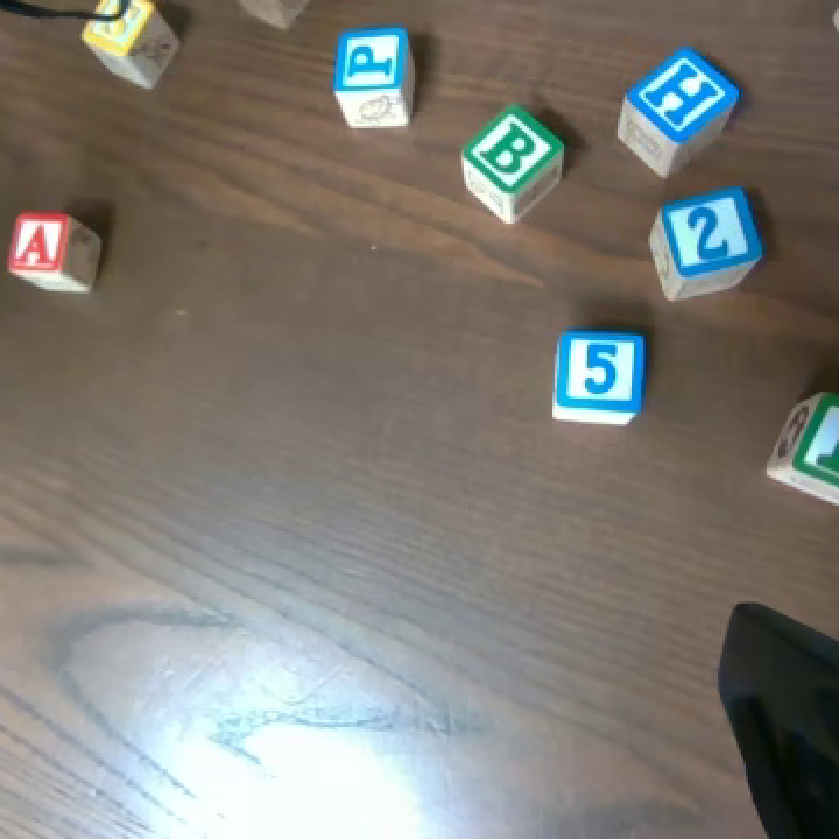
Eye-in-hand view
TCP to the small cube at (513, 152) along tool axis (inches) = 9.6
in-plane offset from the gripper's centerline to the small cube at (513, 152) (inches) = right by 3.1 and up by 1.6
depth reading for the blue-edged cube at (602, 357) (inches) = 11.0
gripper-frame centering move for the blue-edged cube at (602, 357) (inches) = right by 4.2 and down by 1.0
